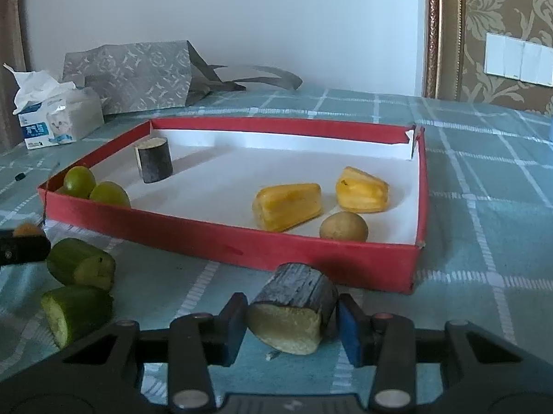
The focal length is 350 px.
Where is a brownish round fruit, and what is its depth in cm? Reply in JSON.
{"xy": [344, 225], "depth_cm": 20.3}
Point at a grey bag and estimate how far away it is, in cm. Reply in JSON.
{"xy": [134, 77], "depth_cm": 53.2}
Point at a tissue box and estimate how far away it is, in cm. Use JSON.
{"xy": [67, 116], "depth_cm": 44.2}
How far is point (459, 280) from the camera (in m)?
0.19
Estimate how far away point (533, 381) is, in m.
0.05
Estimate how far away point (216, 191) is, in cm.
29.5
